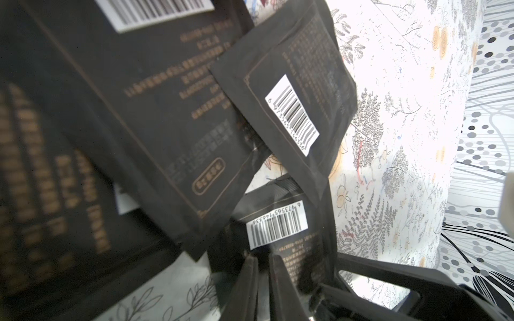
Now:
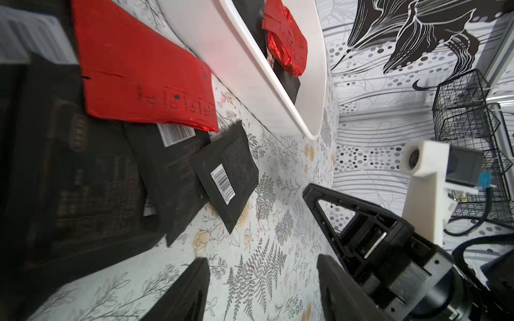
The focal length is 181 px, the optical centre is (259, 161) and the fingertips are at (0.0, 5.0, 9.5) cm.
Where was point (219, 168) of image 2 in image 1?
[281, 86]
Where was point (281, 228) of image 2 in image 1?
[391, 176]
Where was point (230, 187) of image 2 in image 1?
[307, 122]
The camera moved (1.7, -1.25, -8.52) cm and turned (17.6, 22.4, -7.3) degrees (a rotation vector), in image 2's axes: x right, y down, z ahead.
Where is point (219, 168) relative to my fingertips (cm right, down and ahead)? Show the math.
Match in image 1: (281, 86)
Lens distortion: small, but non-square pixels can throw off triangulation
Depth by eye ≈ 17.1 cm
Right of the camera = (x − centre x) × depth / focal length = (219 − 259) × 17.1 / 181 = -3.8 cm
Down from the camera = (y − centre y) × depth / focal length = (168 − 161) × 17.1 / 181 = 0.7 cm
Offset = (right, down, depth) − fingertips = (-3.8, 0.7, 17.1) − (0.0, 5.0, 9.5) = (-3.8, -4.3, 7.6) cm
If I closed now, would that point be between the fingertips? no
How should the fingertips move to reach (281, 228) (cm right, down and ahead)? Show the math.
Match in image 1: (391, 176)
Lens distortion: small
Corrected for the turn = (391, 176) rotated by (-17.6, -22.4, 7.3) degrees = (303, 239)
Shift in x = 303 − 281 = 22 px
Pixels from centre = 303 − 259 = 44 px
Depth = (focal length × move right − pixels from centre × move ahead) / shift = (181 × 1.7 − 44 × (-8.52)) / 22 = (307.7 − (-374.88)) / 22 = 682.58 / 22 = 31.0 cm
Right of the camera ≈ 3.8 cm
Down from the camera ≈ 10.8 cm
Offset = (right, down, depth) − fingertips = (3.8, 10.8, 31.0) − (0.0, 5.0, 9.5) = (3.8, 5.8, 21.5) cm
If I closed now, would that point be between the fingertips? no
